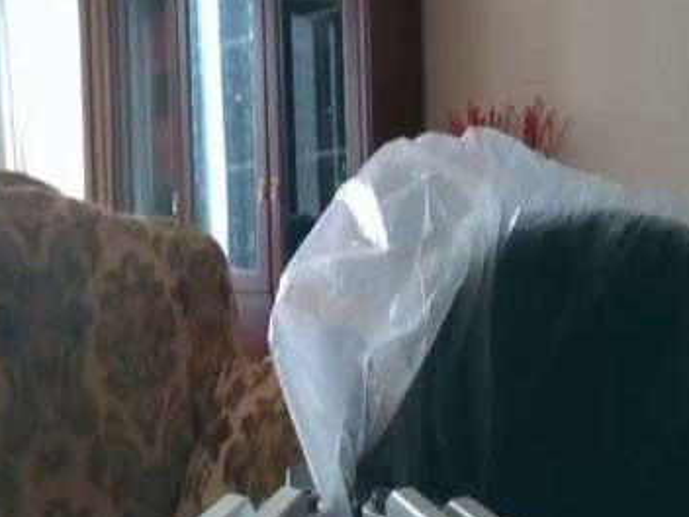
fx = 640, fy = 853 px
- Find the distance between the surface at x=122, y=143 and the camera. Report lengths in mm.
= 3135
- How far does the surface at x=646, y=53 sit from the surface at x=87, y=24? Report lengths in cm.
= 253.5
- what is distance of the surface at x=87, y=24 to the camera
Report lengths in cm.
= 315.1
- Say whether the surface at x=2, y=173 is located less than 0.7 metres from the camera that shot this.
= No
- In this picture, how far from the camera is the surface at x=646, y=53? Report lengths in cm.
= 214.6
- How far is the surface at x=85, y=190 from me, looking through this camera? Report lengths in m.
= 3.050
